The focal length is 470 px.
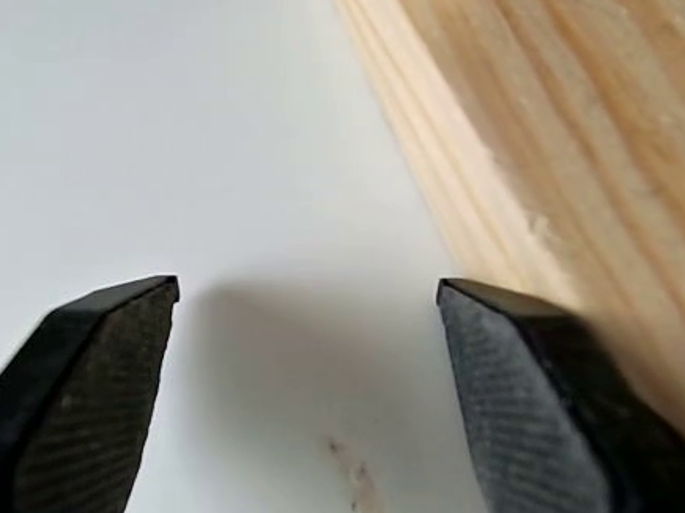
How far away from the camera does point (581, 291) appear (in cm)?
8.2

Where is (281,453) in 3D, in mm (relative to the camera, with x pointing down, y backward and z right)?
(39, -92, -12)

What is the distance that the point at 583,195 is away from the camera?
91 millimetres

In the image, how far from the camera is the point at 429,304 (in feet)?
0.359

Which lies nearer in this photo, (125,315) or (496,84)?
(125,315)

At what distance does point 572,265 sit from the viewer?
0.277 ft

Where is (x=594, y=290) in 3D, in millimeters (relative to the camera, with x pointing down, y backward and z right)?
(6, -83, 42)

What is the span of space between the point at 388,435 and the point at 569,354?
0.043m

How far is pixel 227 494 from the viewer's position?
8.7 centimetres

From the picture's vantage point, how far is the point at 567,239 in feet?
0.284

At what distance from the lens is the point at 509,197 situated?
91 mm

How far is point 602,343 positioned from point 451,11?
0.253 ft

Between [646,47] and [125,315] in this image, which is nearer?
[125,315]

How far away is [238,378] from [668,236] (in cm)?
8.4

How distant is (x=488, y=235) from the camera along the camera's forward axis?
0.100m

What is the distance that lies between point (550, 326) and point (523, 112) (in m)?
0.047
